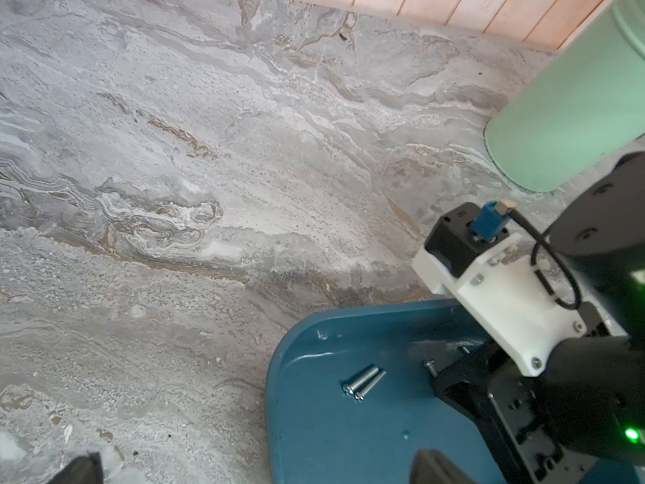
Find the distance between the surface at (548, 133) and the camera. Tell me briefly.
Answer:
0.393 m, roughly.
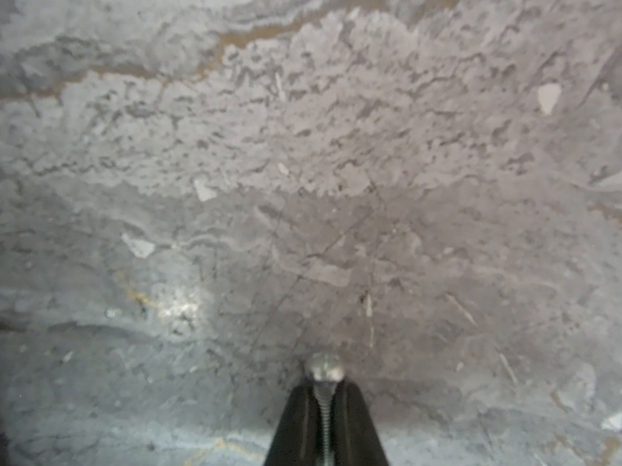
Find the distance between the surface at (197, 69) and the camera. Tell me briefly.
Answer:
0.076 m, roughly.
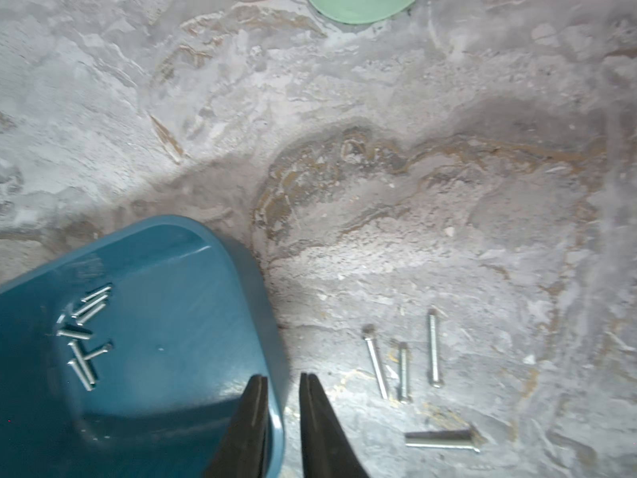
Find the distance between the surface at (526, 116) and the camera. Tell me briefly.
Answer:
0.185 m, roughly.
